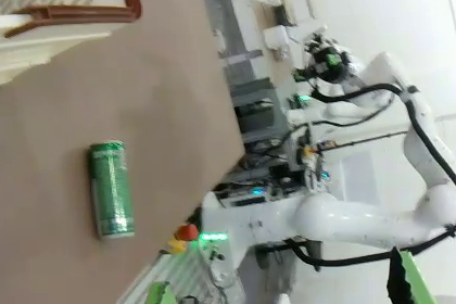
[request] I'm curious how long the green can seen at [112, 199] is. Report lengths in centimeters.
[reply] 12.9 cm
